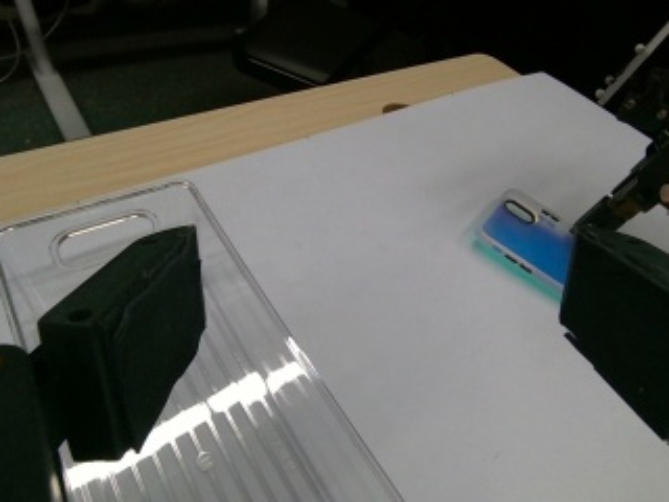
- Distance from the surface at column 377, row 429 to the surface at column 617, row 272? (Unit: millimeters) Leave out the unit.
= 204
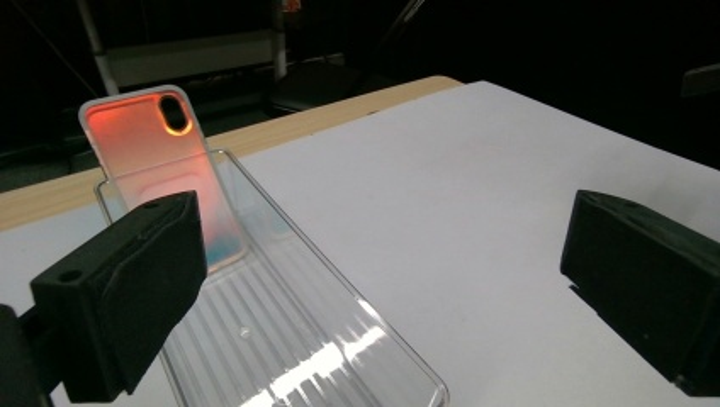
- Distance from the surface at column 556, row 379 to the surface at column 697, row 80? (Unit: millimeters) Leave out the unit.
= 315
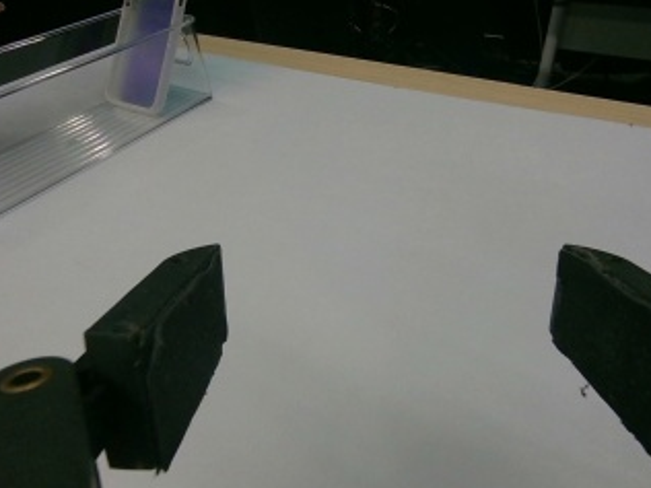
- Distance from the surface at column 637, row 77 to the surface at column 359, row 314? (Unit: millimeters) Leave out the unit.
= 2099
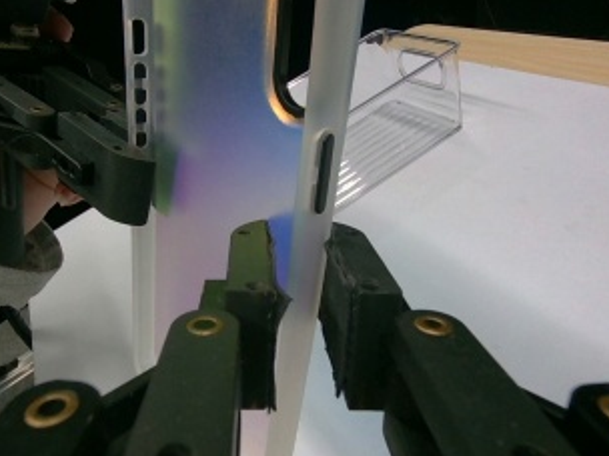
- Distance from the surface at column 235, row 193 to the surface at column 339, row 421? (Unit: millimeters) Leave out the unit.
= 159
